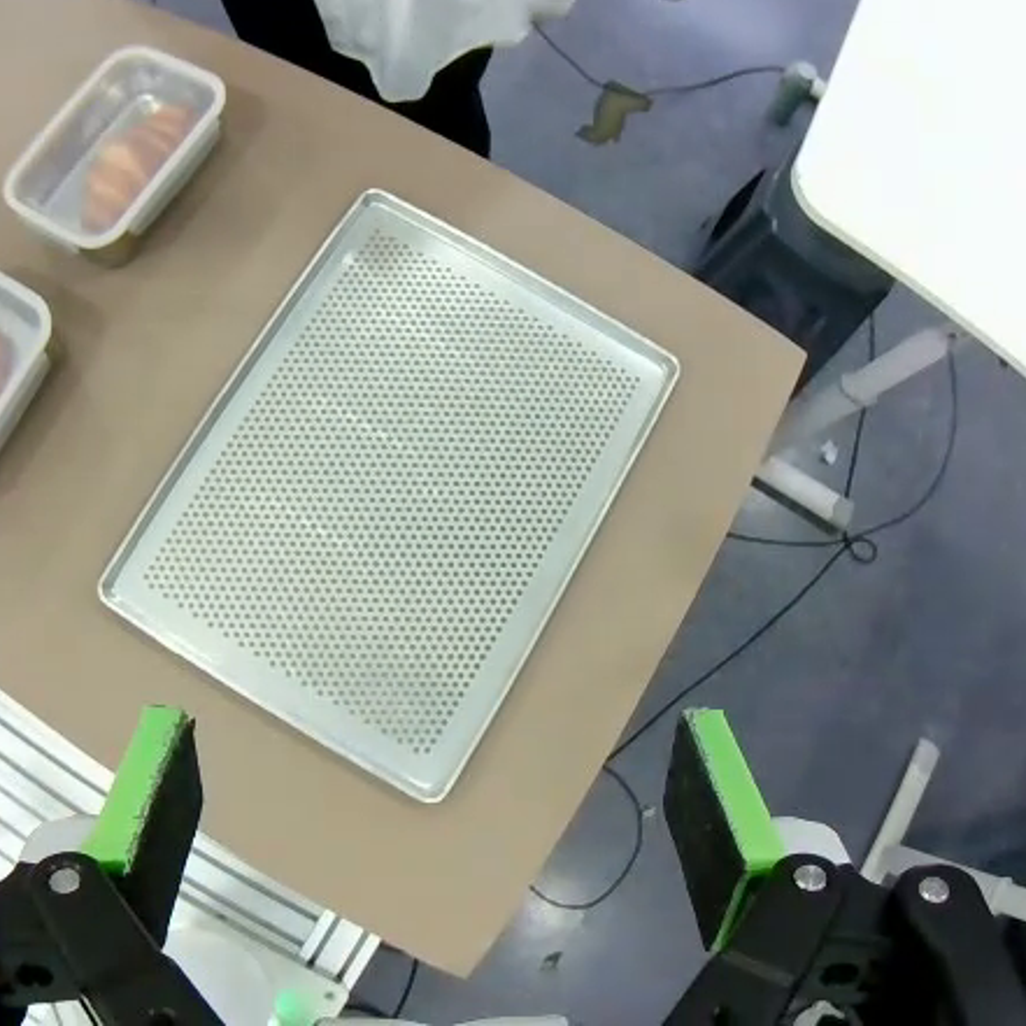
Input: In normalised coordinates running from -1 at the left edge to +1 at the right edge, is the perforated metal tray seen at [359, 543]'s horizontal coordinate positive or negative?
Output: negative
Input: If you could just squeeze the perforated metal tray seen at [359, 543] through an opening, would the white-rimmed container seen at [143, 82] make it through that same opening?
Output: yes
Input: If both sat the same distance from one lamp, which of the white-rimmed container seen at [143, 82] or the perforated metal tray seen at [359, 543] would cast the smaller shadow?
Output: the white-rimmed container
